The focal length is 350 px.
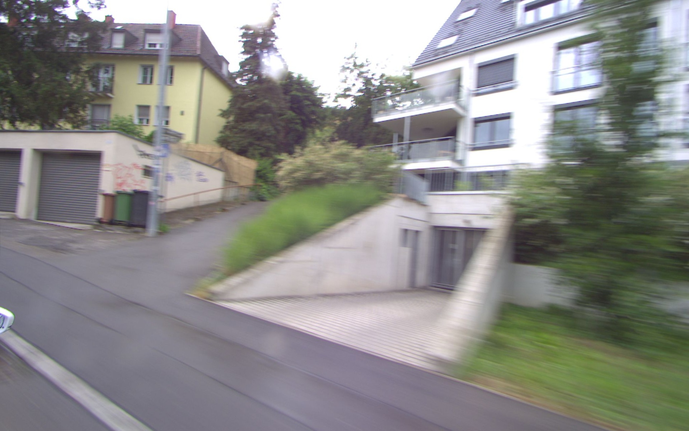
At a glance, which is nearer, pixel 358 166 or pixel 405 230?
pixel 358 166

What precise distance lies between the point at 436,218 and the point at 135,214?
403 inches

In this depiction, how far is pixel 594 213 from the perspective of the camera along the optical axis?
581 cm

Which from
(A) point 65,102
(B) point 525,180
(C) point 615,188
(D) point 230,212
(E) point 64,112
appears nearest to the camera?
(C) point 615,188

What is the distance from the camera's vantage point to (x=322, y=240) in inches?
308

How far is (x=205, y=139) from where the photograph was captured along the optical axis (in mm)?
26017

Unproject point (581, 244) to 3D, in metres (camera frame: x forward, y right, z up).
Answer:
(5.53, 3.67, -0.29)

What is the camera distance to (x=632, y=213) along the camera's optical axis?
6.10 metres

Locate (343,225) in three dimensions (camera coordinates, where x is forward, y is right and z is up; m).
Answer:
(8.72, -0.06, 0.00)

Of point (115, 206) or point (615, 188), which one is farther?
point (115, 206)

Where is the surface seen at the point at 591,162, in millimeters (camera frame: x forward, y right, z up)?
(5943, 4124, 1018)

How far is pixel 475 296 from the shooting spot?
499 cm

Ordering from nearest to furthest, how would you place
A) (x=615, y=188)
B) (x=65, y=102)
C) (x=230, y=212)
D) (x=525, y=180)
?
(x=615, y=188) < (x=525, y=180) < (x=230, y=212) < (x=65, y=102)

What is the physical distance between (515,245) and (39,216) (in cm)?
1487

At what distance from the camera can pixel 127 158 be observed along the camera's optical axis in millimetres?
11658

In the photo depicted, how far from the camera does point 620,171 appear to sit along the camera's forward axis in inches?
235

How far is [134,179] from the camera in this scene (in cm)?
1203

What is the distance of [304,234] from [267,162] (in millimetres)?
13125

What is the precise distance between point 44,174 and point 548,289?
49.9ft

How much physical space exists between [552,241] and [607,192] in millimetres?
2220

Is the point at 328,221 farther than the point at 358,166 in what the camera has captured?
No

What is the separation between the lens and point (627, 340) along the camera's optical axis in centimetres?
538

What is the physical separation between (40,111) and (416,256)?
2248cm
